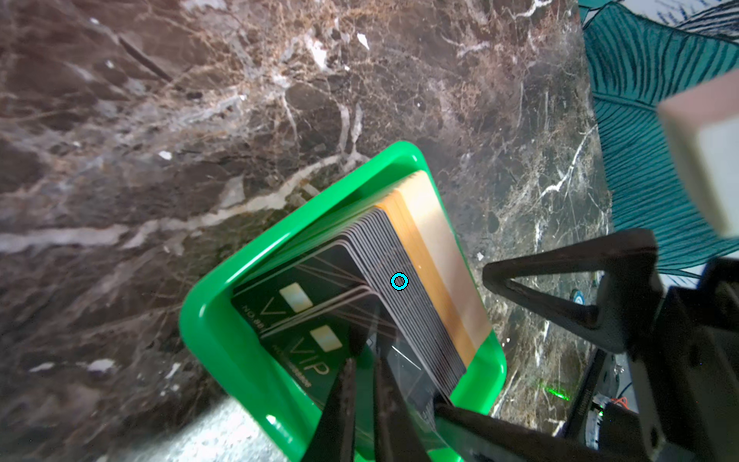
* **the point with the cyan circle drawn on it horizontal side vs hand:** right
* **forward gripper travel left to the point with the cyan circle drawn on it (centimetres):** 1.5
